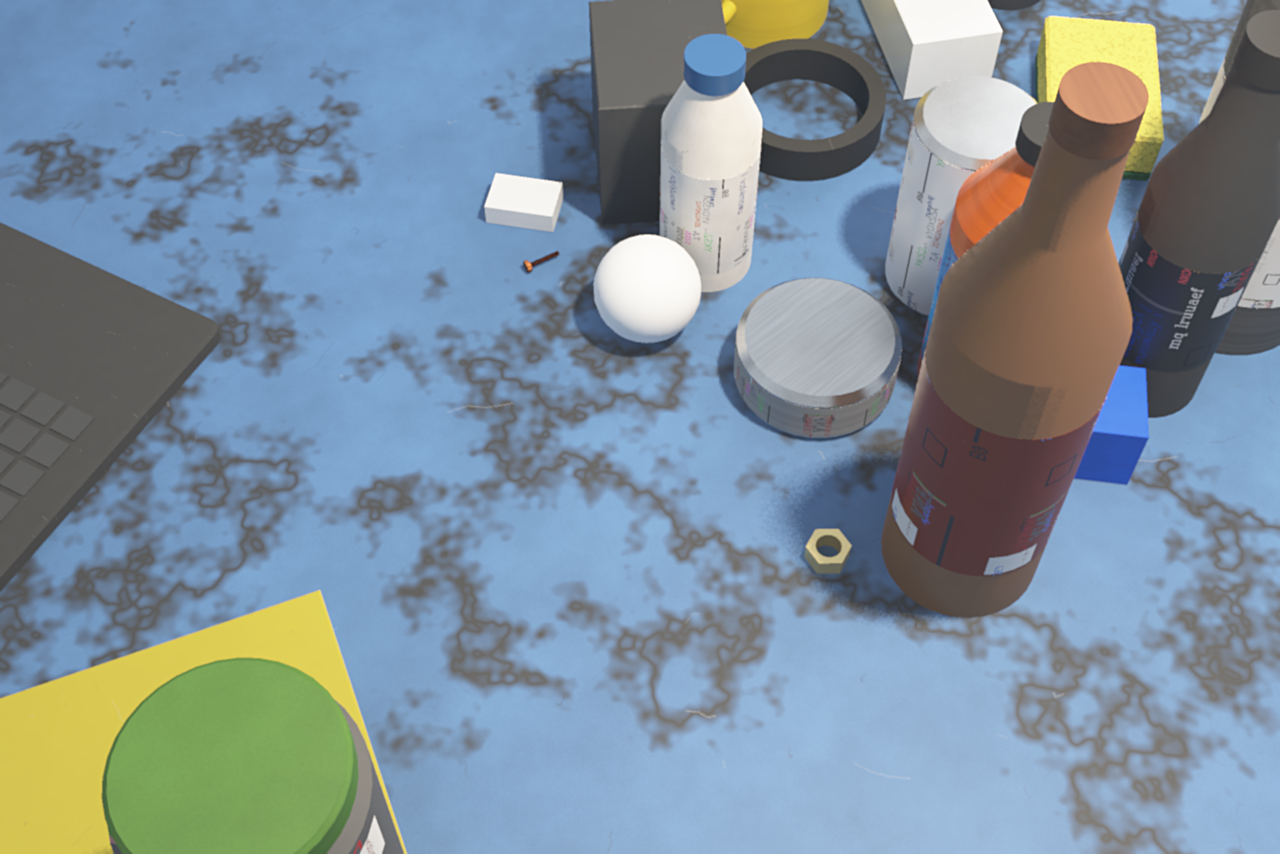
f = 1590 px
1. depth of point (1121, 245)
89.5 cm.
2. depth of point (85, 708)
63.3 cm.
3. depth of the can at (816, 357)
80.5 cm.
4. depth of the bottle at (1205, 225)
71.2 cm.
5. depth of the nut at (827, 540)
77.8 cm.
